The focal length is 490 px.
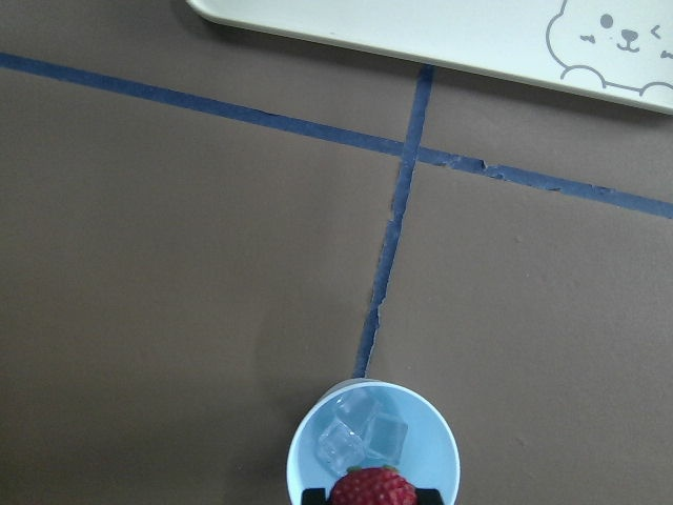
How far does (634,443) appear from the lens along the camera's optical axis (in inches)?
11.92

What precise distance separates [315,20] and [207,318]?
20.6 centimetres

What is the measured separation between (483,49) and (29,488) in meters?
0.40

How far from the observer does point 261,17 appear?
322 millimetres

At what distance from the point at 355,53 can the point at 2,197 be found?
24.5 cm

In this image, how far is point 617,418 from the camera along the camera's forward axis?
0.30m

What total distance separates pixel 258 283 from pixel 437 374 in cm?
12.6

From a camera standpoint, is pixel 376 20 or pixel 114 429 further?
pixel 376 20

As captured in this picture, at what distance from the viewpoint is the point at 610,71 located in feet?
1.07

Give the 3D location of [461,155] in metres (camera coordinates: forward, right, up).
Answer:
(0.319, 0.081, 0.065)

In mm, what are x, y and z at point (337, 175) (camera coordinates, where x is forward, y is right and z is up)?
(315, 0, 52)

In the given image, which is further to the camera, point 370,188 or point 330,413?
point 370,188

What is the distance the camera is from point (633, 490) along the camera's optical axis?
300 mm

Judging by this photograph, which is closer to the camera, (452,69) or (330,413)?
(330,413)

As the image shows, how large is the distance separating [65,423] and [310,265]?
0.18m

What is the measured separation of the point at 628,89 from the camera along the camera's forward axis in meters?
0.33

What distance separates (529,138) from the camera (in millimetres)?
321

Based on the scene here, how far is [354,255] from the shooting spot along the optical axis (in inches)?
12.22

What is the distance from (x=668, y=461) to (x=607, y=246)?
13.8 centimetres

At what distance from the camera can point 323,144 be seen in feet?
1.04

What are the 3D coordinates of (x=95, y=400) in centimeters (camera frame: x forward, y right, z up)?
(29.7, -14.7, -8.8)
